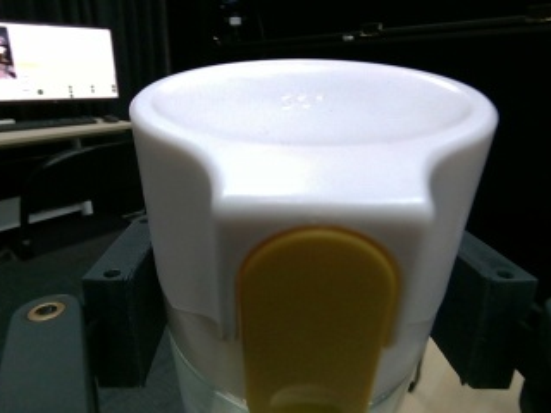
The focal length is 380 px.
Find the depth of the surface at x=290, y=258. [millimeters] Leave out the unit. 52
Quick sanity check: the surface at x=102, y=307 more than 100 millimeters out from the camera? no
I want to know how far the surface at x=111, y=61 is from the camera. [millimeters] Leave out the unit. 1795
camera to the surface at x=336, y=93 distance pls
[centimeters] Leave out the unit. 8.3
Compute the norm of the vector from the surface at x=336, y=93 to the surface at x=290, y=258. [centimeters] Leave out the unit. 4.6
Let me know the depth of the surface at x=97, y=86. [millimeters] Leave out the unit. 1777
